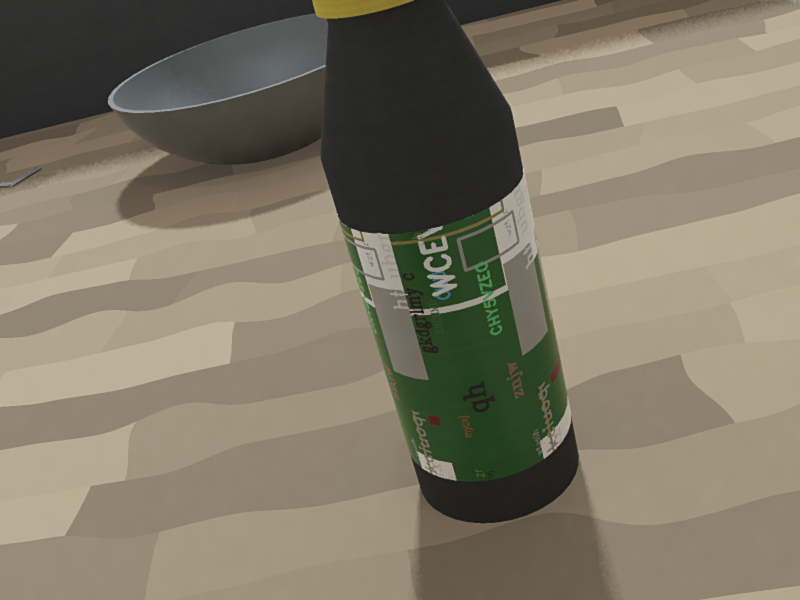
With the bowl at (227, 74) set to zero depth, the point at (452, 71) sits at -0.442 m.
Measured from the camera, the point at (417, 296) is 0.221 m away.
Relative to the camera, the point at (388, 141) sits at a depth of 0.204 m.
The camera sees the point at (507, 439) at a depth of 0.241 m.
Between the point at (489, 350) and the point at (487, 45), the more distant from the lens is the point at (487, 45).
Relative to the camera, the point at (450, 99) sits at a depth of 0.204 m.
